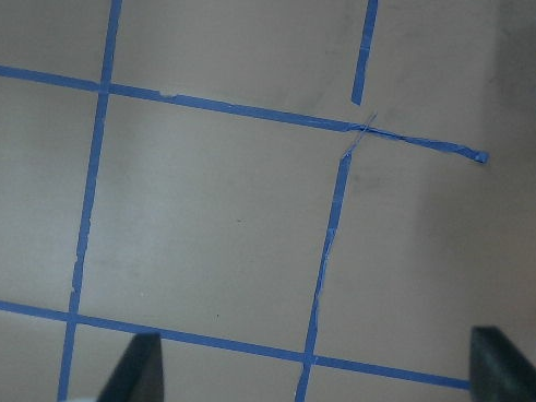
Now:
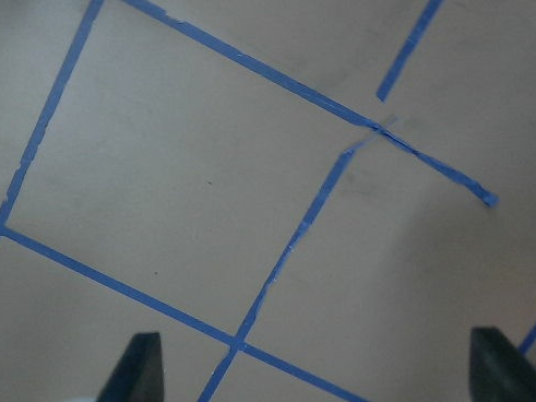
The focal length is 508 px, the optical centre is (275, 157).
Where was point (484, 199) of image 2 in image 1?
[475, 158]
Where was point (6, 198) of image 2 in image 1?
[72, 289]
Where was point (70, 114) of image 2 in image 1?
[106, 200]
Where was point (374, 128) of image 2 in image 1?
[361, 129]
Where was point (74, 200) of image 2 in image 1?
[130, 273]
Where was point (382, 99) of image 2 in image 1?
[358, 103]
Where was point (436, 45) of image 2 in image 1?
[386, 45]
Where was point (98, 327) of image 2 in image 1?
[182, 381]
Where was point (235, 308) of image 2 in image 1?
[295, 326]
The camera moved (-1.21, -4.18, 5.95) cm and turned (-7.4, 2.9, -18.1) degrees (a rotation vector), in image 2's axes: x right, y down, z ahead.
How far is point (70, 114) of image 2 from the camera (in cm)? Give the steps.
Match in image 1: (106, 200)
Lens distortion: small
With the camera's turn undone = (106, 200) rotated by (7.4, -2.9, 18.1) degrees = (82, 76)
Parallax in y = 76 - 114 = -38 px
Pixels from centre = 76 - 157 = -81 px
Depth = (focal length × move down - pixels from centre × move ahead) / parallax = (508 × (-4.18) - (-81) × 5.95) / (-38) = (-2123.44 - (-481.95)) / (-38) = -1641.49 / (-38) = 43.2 cm
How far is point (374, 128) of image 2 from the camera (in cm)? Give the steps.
Match in image 1: (361, 129)
Lens distortion: small
With the camera's turn undone = (361, 129) rotated by (7.4, -2.9, 18.1) degrees = (351, 88)
Parallax in y = 88 - 128 = -40 px
Pixels from centre = 88 - 157 = -69 px
Depth = (focal length × move down - pixels from centre × move ahead) / parallax = (508 × (-4.18) - (-69) × 5.95) / (-40) = (-2123.44 - (-410.55)) / (-40) = -1712.89 / (-40) = 42.8 cm
